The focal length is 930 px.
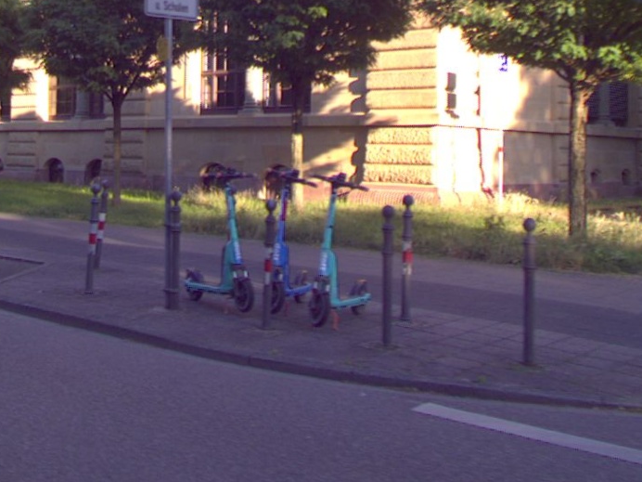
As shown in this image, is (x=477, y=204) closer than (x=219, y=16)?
No

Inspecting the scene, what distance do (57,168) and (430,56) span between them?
1418cm

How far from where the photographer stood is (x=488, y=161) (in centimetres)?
2167

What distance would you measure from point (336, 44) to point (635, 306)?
635 centimetres

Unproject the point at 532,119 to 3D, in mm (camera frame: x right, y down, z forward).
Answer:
(5128, -2952, 23618)

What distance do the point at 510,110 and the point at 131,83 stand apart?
954 centimetres

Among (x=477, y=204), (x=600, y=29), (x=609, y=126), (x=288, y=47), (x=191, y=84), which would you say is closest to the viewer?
(x=600, y=29)

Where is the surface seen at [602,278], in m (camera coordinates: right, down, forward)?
(3.34, 0.39, 11.98)

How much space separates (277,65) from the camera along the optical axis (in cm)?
1514

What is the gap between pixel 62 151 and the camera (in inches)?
1122

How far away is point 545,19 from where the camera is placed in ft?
39.9

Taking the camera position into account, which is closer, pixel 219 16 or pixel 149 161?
pixel 219 16

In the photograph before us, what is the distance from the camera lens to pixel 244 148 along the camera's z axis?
2267 centimetres

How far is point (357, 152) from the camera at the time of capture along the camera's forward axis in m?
20.7

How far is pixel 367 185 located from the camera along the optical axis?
803 inches

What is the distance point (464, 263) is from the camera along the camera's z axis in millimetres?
12949

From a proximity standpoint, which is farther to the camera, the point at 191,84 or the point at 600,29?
the point at 191,84

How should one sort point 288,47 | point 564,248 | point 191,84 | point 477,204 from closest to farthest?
point 564,248 → point 288,47 → point 477,204 → point 191,84

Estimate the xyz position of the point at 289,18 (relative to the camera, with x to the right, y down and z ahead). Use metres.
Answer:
(-0.55, -3.85, 16.33)

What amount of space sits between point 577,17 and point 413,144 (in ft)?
27.6

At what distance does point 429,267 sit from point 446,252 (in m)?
0.80

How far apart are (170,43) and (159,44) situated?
0.24m

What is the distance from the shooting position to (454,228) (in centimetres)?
1659
